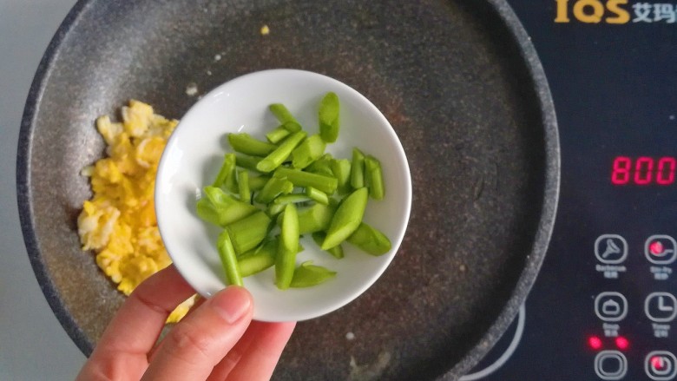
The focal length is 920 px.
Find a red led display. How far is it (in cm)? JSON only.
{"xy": [643, 170], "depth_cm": 46.6}
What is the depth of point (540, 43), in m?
0.47
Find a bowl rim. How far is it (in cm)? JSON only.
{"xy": [215, 99], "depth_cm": 43.4}
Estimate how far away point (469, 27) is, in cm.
46.8
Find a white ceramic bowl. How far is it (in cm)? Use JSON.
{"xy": [256, 120], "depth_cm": 45.0}
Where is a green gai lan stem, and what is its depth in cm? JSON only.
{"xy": [287, 247], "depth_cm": 41.3}
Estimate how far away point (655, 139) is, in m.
0.47
